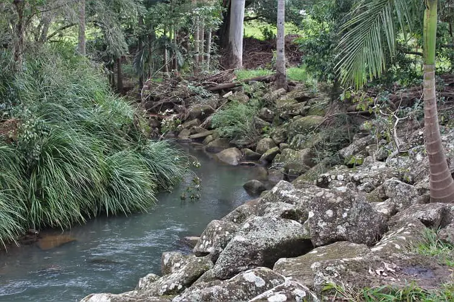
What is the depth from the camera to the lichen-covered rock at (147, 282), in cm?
602.0
